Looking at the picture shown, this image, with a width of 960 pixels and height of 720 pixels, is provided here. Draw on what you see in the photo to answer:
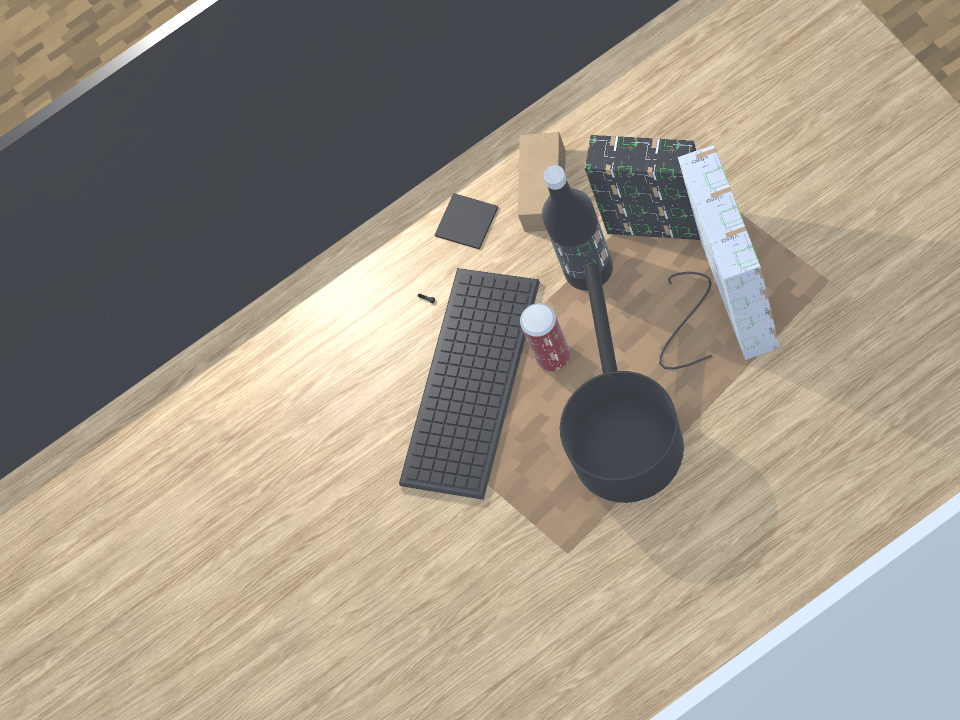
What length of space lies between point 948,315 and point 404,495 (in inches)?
33.05

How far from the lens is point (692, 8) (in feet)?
13.515

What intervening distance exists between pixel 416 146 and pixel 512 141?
0.954 ft

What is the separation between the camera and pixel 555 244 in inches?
151.07

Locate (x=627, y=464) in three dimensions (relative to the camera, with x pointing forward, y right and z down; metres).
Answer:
(3.819, 0.215, 0.152)

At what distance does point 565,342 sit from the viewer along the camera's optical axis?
12.700 ft

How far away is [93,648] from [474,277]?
796 millimetres

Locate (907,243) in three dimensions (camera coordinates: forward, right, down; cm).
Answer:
(388.0, 63.3, -17.2)

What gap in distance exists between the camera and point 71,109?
3733 millimetres

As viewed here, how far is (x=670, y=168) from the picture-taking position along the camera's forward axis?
376.8 cm

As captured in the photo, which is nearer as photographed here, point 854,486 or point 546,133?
point 854,486

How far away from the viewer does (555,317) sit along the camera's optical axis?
3798 mm

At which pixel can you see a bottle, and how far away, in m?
(574,230), 3.782 m

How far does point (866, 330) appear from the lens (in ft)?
12.585

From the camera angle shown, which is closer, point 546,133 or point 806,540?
point 806,540

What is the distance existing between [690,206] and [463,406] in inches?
17.62

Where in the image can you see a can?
[545,337]

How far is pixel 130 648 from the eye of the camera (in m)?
3.863
